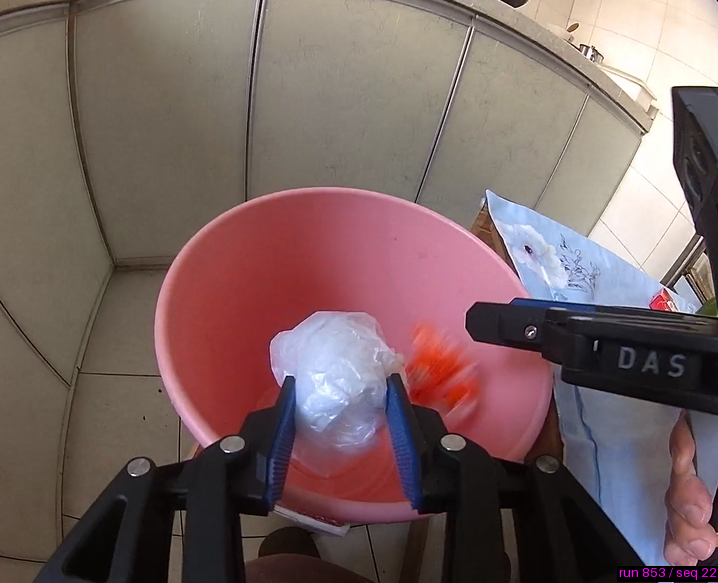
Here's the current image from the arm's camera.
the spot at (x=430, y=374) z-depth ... 19 cm.
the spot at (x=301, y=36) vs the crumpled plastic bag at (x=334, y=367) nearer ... The crumpled plastic bag at (x=334, y=367).
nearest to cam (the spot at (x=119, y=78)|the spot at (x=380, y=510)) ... The spot at (x=380, y=510).
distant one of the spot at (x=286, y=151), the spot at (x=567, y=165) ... The spot at (x=567, y=165).
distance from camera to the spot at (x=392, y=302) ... 30 cm.
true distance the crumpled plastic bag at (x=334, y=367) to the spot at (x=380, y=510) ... 5 cm.
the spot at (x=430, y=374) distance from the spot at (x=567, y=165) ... 89 cm.
